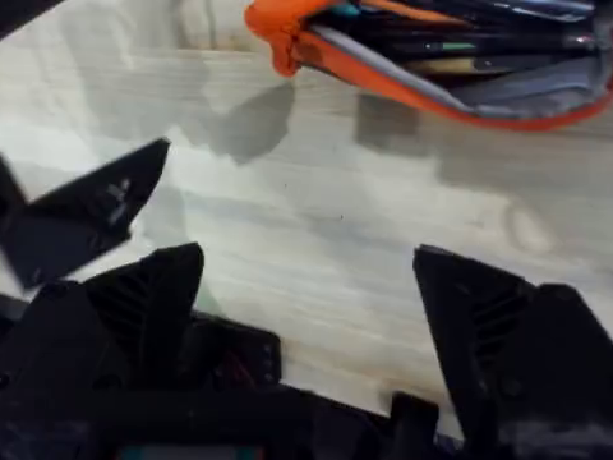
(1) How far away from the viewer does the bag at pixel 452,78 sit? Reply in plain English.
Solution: Around 30.4 cm.
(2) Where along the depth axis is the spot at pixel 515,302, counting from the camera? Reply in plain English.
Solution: The camera is 13.0 cm from the spot at pixel 515,302.
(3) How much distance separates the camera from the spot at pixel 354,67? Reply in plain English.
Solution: It's about 27.1 cm away.
